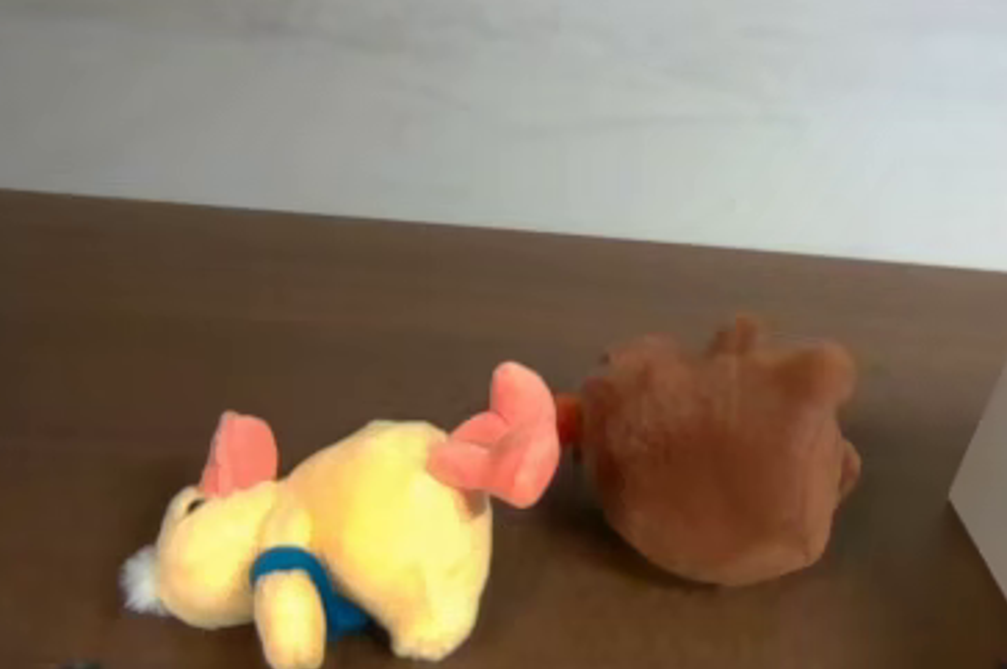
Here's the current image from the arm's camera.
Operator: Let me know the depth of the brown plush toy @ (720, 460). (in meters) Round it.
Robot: Estimated at 0.33 m.
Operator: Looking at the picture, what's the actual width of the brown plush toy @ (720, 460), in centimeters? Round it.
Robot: Somewhere near 10 cm.
